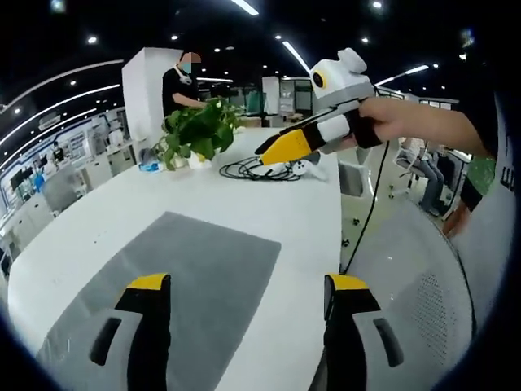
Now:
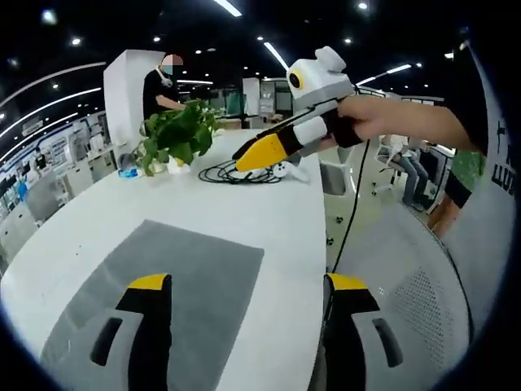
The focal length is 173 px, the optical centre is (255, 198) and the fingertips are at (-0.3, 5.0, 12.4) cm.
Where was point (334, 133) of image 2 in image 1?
[355, 133]
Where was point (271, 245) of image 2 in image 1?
[288, 241]
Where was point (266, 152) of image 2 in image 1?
[291, 147]
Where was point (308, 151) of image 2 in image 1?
[328, 149]
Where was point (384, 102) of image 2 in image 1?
[403, 104]
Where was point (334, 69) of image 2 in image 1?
[355, 70]
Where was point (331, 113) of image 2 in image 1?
[353, 113]
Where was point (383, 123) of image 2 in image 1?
[401, 125]
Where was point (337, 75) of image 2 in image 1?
[358, 76]
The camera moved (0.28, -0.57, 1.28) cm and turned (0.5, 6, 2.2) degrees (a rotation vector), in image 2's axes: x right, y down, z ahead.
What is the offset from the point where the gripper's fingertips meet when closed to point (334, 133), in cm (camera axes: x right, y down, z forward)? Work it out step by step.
Match in image 1: (355, 133)
Lens distortion: too large to triangulate
Depth: about 20.6 cm
Right of the camera: about 10.9 cm
Down from the camera: about -8.9 cm
From the fingertips = (right, down, depth) - fingertips = (10.9, -8.9, 20.6) - (-0.3, 5.0, 12.4) = (11.2, -13.9, 8.2) cm
If I closed now, would that point be between the fingertips? no
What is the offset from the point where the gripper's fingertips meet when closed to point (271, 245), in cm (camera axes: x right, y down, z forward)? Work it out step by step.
Match in image 1: (288, 241)
Lens distortion: small
Without the rotation = (288, 241) rotated by (-0.5, -6, -2.2) degrees = (271, 241)
Disparity in y = 241 - 245 = -4 px, too small to triangulate
Depth: about 33.9 cm
Right of the camera: about 3.3 cm
Down from the camera: about 9.4 cm
From the fingertips = (right, down, depth) - fingertips = (3.3, 9.4, 33.9) - (-0.3, 5.0, 12.4) = (3.6, 4.4, 21.5) cm
If I closed now, would that point be between the fingertips? no
